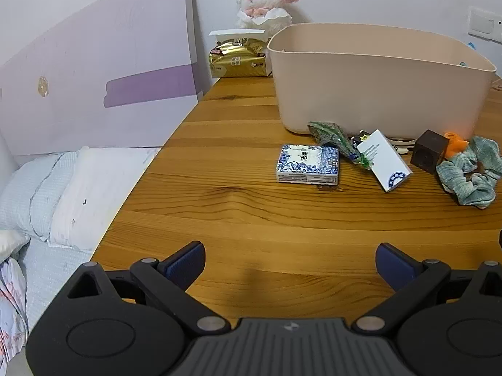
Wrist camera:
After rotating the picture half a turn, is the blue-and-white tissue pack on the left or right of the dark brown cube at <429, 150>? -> Right
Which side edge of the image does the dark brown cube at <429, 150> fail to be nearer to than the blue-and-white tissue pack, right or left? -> Left
